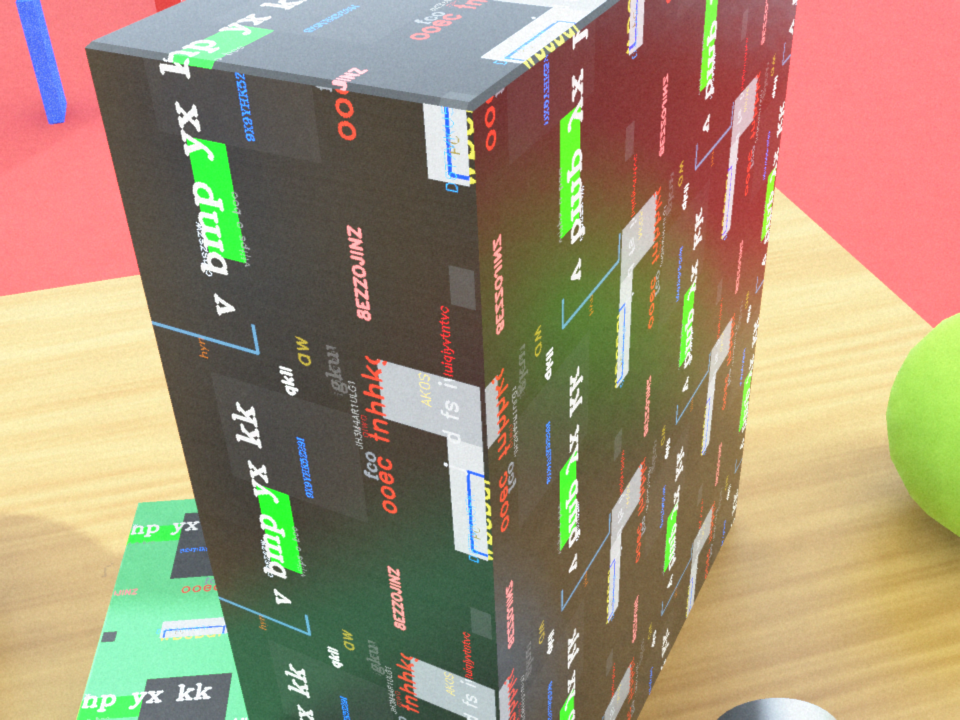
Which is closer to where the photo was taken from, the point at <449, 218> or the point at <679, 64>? point at <449, 218>
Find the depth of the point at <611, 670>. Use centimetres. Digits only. 26.2
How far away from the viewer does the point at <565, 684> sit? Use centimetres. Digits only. 23.0
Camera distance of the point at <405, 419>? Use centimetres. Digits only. 16.8
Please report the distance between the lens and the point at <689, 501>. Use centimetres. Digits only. 29.5
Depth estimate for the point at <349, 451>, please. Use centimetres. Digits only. 17.8
